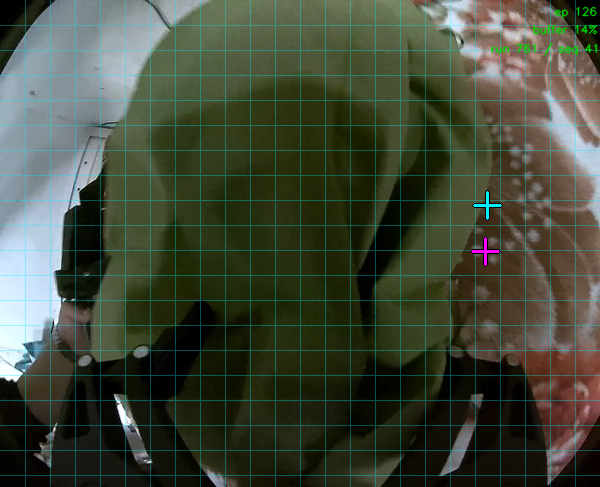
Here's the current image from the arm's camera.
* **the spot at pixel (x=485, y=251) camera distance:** 8.7 cm.
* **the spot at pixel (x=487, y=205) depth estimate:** 8.9 cm.
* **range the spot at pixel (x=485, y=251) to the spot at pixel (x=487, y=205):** 2.4 cm.
